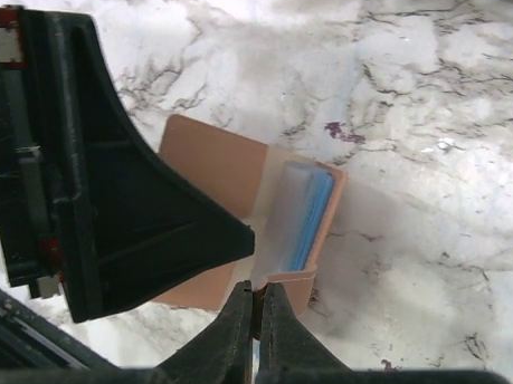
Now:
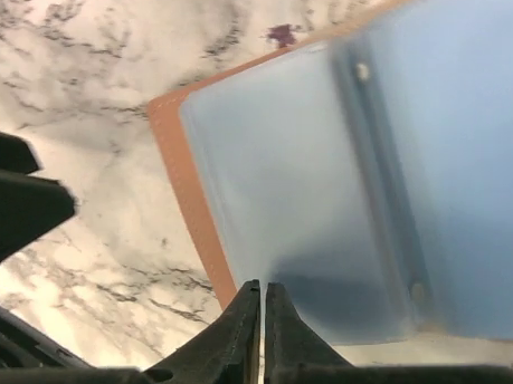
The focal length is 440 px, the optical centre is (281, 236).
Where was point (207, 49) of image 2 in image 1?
[284, 132]
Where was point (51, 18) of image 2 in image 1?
[177, 106]
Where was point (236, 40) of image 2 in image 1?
[304, 128]
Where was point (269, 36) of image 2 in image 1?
[326, 127]
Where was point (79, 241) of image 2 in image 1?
hidden
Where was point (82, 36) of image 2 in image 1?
[197, 118]
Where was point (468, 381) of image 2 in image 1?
on the gripper
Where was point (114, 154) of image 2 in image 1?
hidden
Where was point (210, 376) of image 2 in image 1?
on the gripper
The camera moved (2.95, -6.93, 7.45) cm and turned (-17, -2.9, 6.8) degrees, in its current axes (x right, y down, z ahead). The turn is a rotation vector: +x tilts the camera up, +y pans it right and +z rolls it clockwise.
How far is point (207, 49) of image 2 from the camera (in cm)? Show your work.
In image 1: (284, 132)
Lens distortion: small
Corrected for the turn = (284, 132) rotated by (17, 2.9, -6.8) degrees = (286, -22)
Shift in x = 286 - 207 = 79 px
Pixels from centre = 286 - 281 = 5 px
Depth = (focal length * move right - pixels from centre * move ahead) / shift = (440 * 2.95 - 5 * 7.45) / 79 = (1298 - 37.25) / 79 = 1260.75 / 79 = 16.0 cm
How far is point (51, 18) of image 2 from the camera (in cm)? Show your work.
In image 1: (177, 106)
Lens distortion: small
Corrected for the turn = (177, 106) rotated by (17, 2.9, -6.8) degrees = (162, -37)
Shift in x = 162 - 51 = 111 px
Pixels from centre = 162 - 281 = -119 px
Depth = (focal length * move right - pixels from centre * move ahead) / shift = (440 * 2.95 - (-119) * 7.45) / 111 = (1298 - (-886.55)) / 111 = 2184.55 / 111 = 19.7 cm
